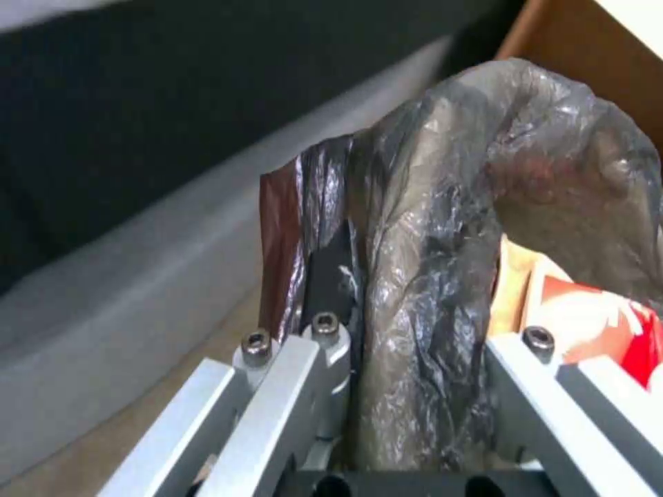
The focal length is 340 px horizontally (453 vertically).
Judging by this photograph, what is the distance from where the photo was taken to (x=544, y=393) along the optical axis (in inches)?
2.76

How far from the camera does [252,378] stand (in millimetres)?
92

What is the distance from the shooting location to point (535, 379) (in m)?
0.07

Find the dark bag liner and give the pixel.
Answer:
[428,276]
